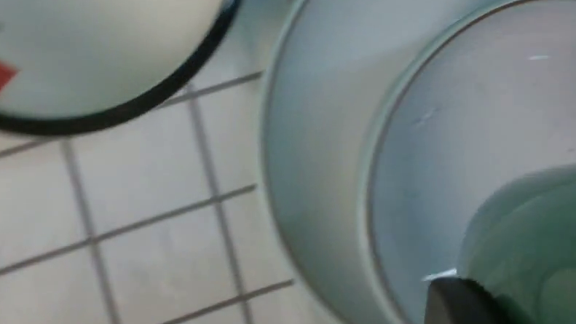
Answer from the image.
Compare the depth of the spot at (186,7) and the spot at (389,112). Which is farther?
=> The spot at (389,112)
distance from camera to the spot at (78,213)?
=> 0.231 m
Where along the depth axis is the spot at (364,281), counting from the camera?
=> 0.243 m
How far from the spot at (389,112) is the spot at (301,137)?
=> 0.031 m
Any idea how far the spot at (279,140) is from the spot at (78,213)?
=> 0.077 m
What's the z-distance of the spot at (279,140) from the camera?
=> 0.228 m
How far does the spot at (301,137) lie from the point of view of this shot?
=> 0.232 m
